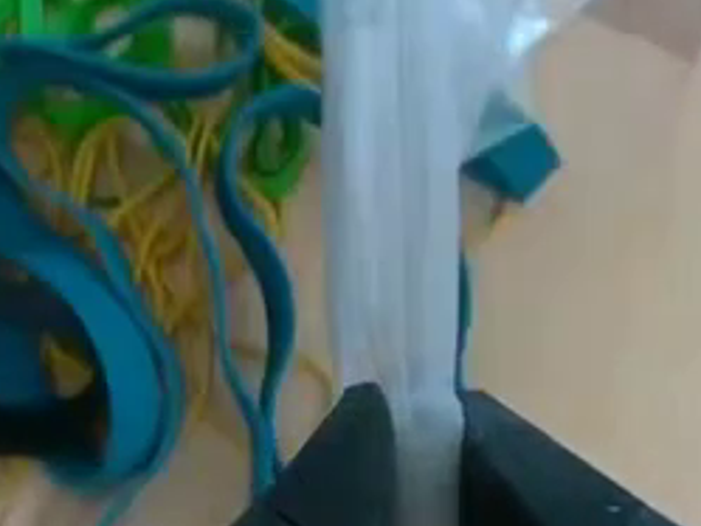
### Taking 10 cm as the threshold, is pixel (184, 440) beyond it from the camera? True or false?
true

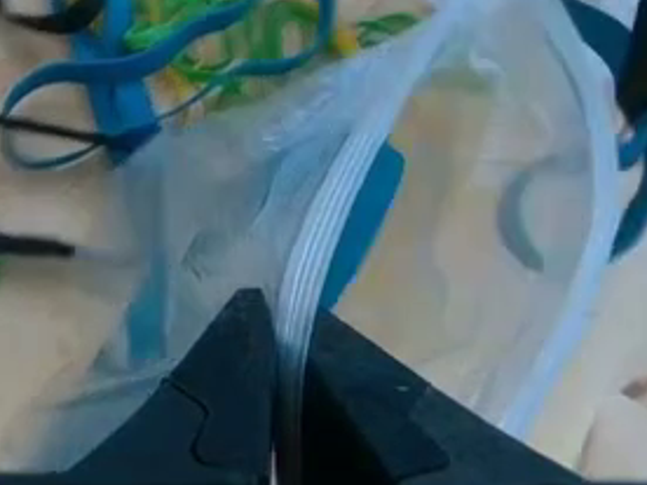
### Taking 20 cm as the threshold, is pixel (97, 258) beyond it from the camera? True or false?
true

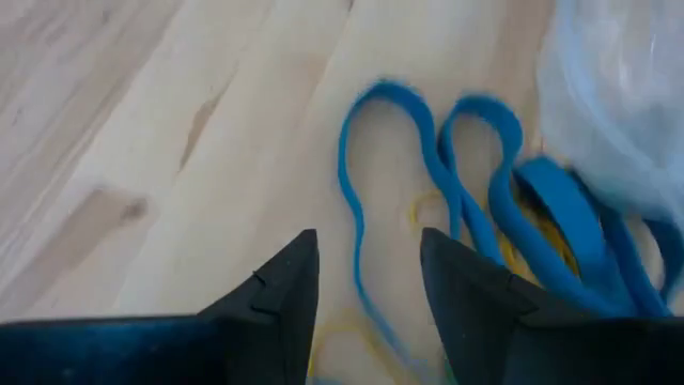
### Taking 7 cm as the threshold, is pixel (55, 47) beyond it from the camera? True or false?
true

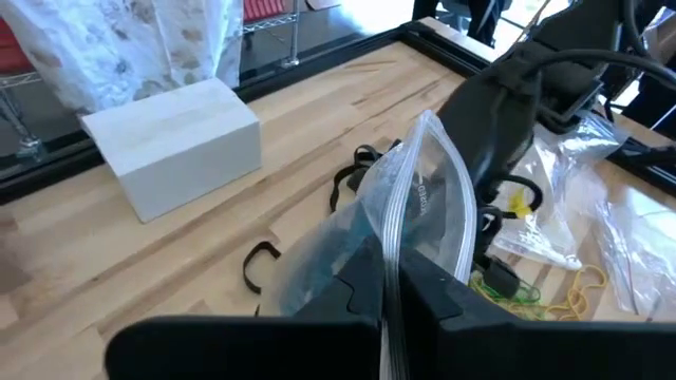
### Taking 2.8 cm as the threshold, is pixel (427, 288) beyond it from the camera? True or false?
true

